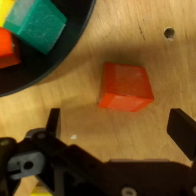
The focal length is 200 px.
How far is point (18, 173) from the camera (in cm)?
11.2
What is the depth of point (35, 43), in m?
0.16
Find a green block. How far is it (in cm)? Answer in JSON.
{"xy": [41, 27], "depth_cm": 15.1}
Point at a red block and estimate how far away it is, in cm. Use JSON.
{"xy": [127, 84], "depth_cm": 17.0}
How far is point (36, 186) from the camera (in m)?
0.22
